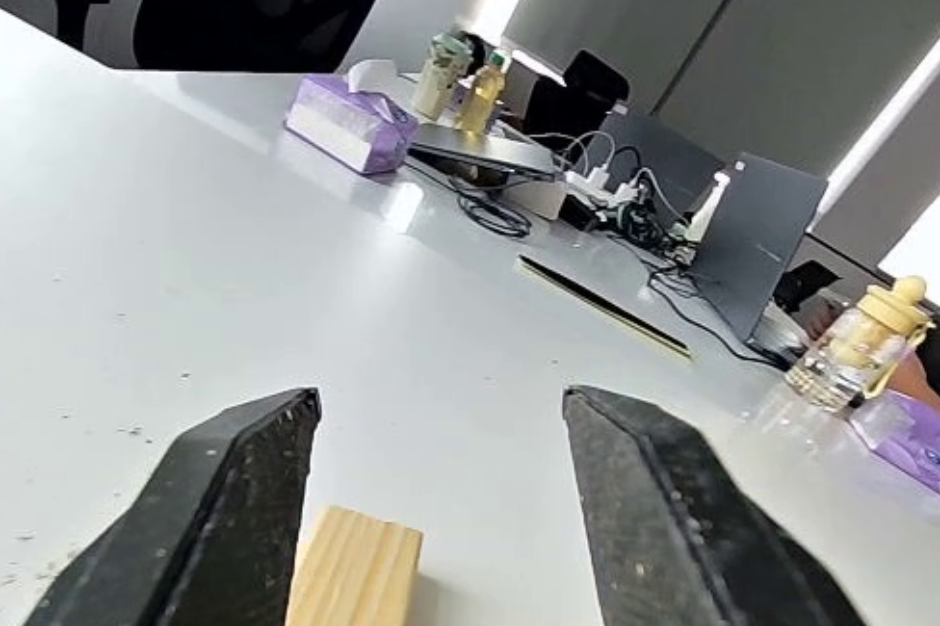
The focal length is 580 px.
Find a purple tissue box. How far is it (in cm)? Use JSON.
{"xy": [361, 130], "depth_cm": 58.0}
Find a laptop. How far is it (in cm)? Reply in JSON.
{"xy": [738, 249], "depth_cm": 92.2}
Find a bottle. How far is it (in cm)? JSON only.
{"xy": [854, 357], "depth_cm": 71.5}
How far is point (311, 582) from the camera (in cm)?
16.1
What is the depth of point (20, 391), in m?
0.189
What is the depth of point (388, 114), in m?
0.608
